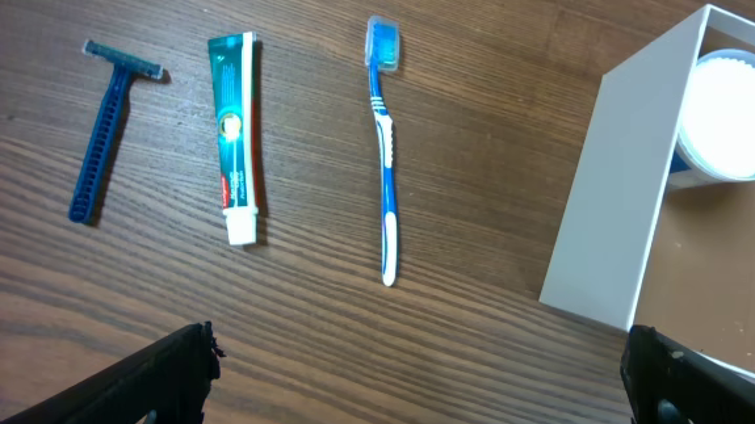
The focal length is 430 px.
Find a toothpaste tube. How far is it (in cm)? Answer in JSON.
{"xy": [231, 49], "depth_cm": 28.9}
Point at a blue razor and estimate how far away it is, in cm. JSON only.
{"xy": [129, 67], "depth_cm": 28.0}
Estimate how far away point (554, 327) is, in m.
0.303
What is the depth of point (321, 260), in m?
0.288
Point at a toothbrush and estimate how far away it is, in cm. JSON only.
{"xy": [384, 29], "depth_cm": 30.3}
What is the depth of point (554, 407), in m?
0.296
